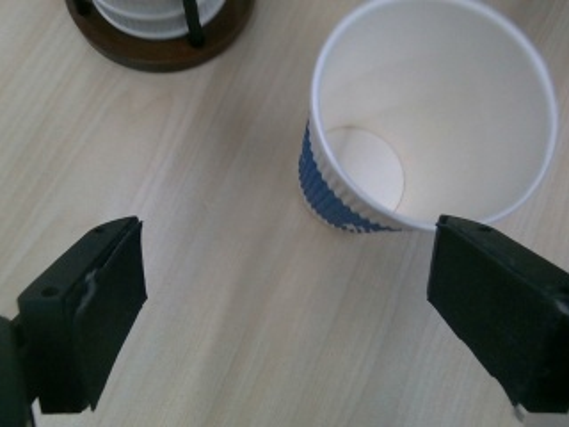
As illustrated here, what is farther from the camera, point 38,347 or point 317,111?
point 317,111

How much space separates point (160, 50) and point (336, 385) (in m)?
0.195

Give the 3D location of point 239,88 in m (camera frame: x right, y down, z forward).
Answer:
(-0.026, -0.070, 0.214)

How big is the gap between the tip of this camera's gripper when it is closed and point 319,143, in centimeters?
3.2

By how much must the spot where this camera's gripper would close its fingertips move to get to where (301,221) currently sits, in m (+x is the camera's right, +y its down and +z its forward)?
(0.009, -0.003, 0.092)

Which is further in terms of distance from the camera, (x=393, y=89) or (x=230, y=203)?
(x=230, y=203)

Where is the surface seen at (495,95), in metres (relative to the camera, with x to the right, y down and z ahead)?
(0.076, -0.043, 0.147)

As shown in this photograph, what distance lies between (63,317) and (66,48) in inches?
7.84

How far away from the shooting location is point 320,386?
0.193 metres

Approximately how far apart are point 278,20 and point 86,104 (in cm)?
11.9

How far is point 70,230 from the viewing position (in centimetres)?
18.8

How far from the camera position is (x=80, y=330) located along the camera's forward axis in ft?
0.210

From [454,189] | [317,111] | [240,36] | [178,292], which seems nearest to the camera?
[317,111]

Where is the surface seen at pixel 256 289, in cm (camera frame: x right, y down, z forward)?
(-1.4, 3.9, 19.7)

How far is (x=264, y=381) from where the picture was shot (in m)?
0.190

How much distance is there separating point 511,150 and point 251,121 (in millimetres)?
123

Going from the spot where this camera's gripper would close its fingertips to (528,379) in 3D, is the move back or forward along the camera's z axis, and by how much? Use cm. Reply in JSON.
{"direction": "back", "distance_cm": 4.2}

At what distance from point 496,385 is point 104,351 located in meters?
0.204

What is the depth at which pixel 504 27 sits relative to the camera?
132 mm

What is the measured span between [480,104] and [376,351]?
124mm

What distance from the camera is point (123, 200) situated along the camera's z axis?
0.195 m

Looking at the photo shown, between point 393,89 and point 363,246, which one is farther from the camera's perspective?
point 363,246

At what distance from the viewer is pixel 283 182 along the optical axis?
0.208 m

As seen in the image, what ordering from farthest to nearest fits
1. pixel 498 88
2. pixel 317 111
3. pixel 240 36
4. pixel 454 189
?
pixel 240 36, pixel 454 189, pixel 498 88, pixel 317 111

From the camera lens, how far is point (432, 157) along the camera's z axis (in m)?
0.191

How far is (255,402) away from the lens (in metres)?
0.188

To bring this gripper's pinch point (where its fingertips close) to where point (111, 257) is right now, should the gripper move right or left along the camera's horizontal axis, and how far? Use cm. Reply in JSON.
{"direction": "left", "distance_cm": 3.5}
